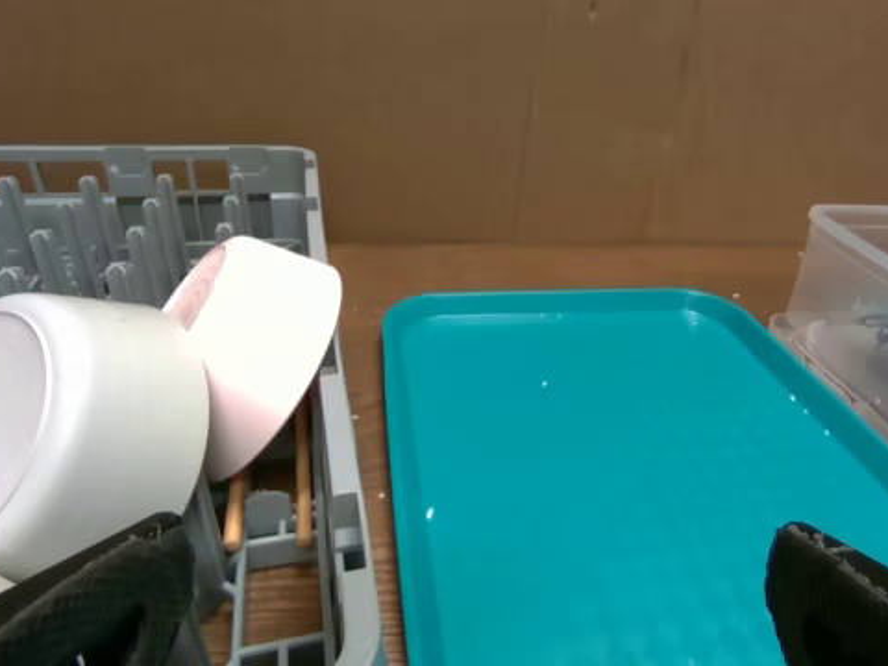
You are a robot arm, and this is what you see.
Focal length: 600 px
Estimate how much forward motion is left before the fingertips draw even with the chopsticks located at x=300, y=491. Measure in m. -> Approximately 0.151 metres
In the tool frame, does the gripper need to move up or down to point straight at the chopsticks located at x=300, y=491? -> Down
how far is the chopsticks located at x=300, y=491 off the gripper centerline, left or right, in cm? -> 8.6 centimetres to the left
